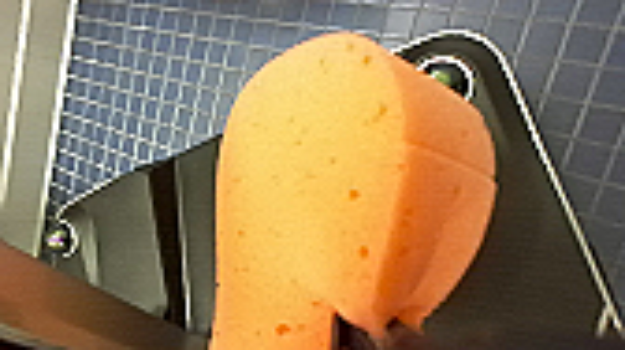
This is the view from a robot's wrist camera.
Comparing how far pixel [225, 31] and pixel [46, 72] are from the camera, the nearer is pixel [225, 31].
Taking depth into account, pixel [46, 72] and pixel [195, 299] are 825 mm apart.
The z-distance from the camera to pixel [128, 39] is 795 mm.
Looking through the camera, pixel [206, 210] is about 432 mm away.
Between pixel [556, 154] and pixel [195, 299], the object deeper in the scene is pixel [556, 154].
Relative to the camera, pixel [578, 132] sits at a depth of 467 mm.
